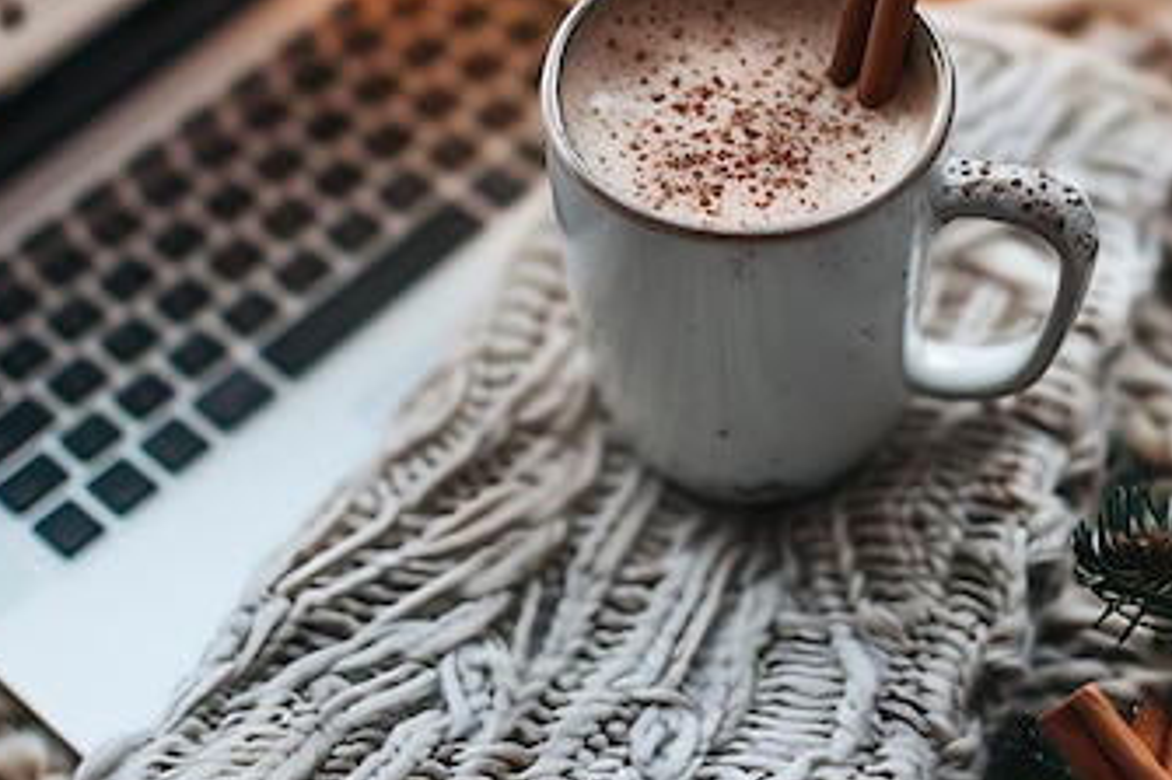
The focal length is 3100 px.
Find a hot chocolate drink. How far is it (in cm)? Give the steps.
Position in the image: (736, 96)
Opposite edges: (565, 64), (932, 134)
Size in pixels = sqrt((932 - 565)^2 + (134 - 64)^2) = 374 px
True size ≈ 8.6 cm
Depth = focal length * true size / size in pixels = 3100 * 8.6 / 374 = 71.3 cm
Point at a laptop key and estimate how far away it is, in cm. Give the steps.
Position in the image: (369, 292)
Opposite edges: (274, 369), (470, 215)
Size in pixels = sqrt((470 - 274)^2 + (369 - 215)^2) = 249 px
True size ≈ 6.6 cm
Depth = focal length * true size / size in pixels = 3100 * 6.6 / 249 = 82.2 cm
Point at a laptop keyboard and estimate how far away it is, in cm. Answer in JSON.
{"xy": [229, 250], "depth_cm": 82.3}
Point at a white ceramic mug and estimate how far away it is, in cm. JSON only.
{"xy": [795, 278], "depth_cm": 68.5}
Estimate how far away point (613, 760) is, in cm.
71.4
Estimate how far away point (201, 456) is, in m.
0.786
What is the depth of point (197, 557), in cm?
76.8
